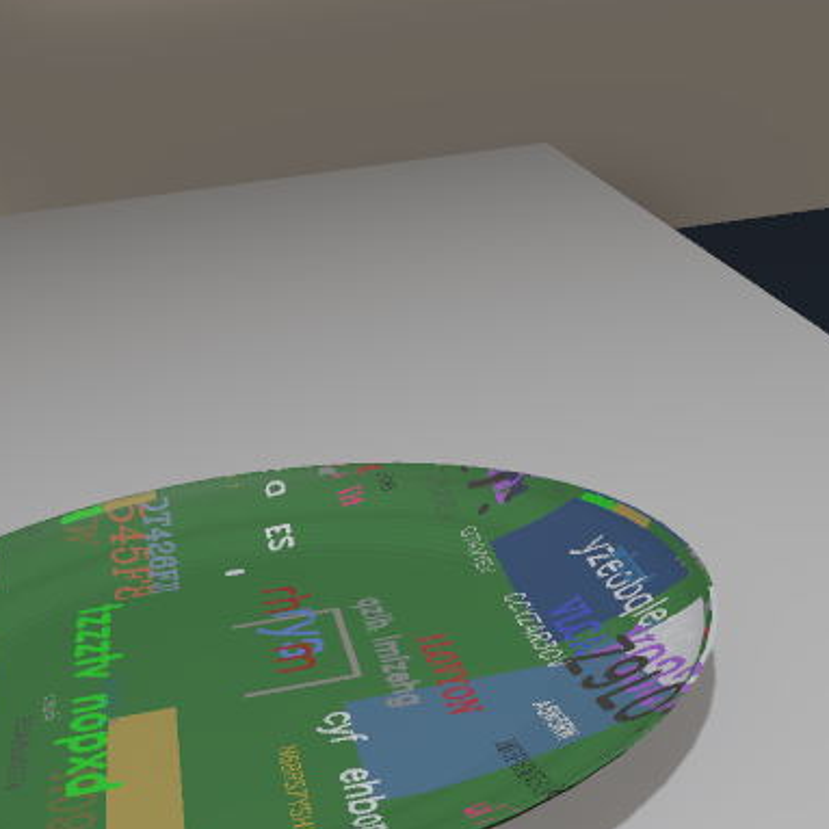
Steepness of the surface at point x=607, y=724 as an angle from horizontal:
20°
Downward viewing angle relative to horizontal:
17°
